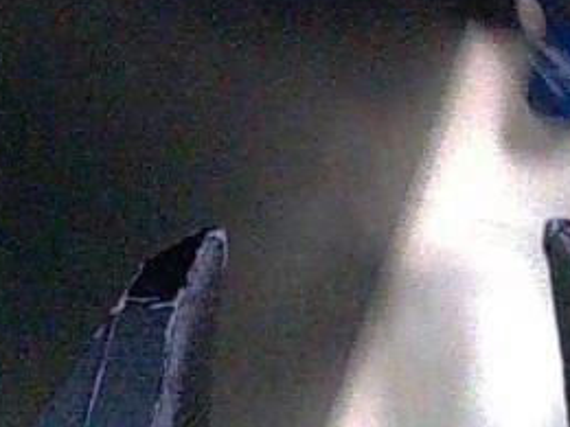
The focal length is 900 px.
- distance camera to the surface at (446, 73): 26.4 inches
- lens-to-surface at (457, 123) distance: 28.6 inches
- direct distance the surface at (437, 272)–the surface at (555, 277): 23.7 inches
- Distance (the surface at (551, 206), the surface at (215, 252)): 24.5 inches
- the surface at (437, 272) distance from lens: 27.9 inches
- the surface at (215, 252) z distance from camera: 4.4 inches
